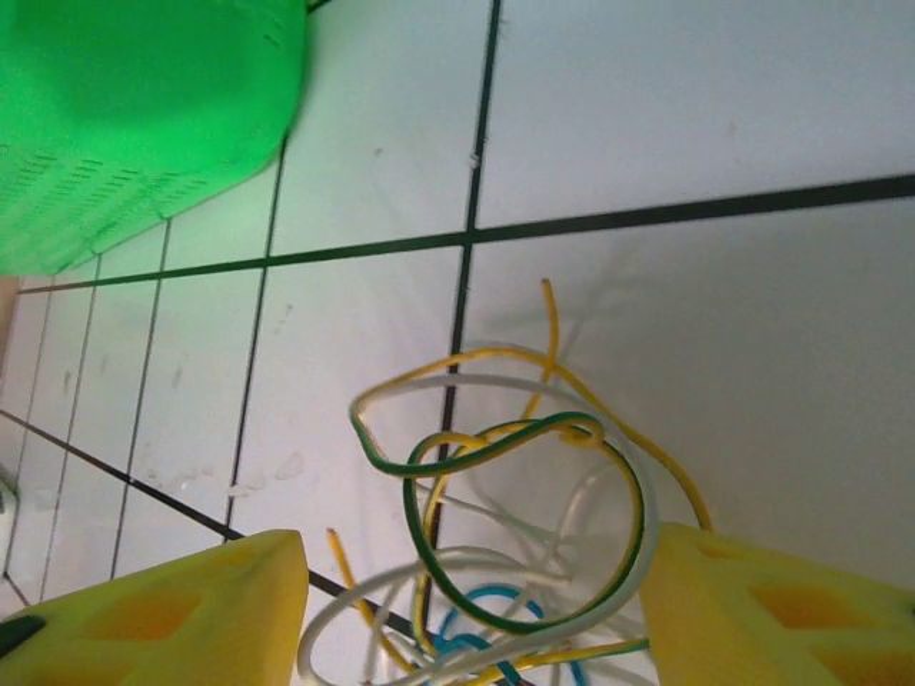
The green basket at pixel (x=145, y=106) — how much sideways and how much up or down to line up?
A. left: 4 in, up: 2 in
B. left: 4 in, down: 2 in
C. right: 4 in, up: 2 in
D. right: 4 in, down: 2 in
A.
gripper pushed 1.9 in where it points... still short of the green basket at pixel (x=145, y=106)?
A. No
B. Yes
B.
